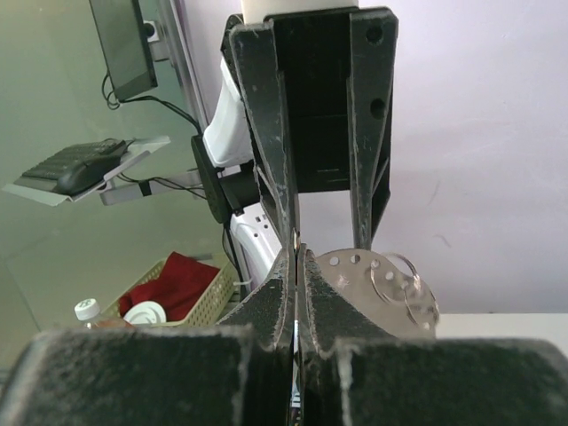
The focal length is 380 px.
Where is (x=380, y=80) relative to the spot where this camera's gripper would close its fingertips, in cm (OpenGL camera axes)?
(4.0, 7.9, -2.8)

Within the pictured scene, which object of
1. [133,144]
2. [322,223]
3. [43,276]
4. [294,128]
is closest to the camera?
[294,128]

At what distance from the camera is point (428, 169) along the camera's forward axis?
25.90 inches

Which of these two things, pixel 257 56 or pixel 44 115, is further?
pixel 44 115

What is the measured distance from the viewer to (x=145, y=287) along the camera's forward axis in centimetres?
83.7

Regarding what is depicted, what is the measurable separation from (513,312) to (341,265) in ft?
2.31

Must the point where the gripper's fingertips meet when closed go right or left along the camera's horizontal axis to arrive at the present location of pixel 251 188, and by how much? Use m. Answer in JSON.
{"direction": "left", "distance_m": 0.049}

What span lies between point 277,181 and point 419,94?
0.52 meters

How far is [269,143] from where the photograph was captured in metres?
0.19

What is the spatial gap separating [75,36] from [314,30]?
86.6 cm

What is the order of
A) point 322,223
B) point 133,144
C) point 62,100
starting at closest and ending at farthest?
point 133,144 → point 322,223 → point 62,100

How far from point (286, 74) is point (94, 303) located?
0.49 metres

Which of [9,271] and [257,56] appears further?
[9,271]

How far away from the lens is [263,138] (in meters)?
0.19

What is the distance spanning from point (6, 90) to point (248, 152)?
33.14 inches

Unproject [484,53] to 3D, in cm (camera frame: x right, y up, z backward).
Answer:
(30.6, 24.3, -56.7)

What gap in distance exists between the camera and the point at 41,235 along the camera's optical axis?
3.996ft

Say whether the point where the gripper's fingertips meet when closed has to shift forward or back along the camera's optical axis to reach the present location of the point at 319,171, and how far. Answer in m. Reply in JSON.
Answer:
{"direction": "forward", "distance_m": 0.080}

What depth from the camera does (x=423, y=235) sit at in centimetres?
70.5

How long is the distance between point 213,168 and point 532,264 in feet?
1.89

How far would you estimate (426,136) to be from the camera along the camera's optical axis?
25.13 inches

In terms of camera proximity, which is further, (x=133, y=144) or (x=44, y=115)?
(x=44, y=115)

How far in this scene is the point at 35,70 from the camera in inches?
36.35

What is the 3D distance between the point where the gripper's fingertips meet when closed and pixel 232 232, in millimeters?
392

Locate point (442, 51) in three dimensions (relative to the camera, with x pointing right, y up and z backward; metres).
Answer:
(0.248, 0.252, -0.584)

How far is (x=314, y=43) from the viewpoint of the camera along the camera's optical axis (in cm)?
18.6

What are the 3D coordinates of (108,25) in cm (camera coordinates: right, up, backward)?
(-30.1, 32.4, -66.8)
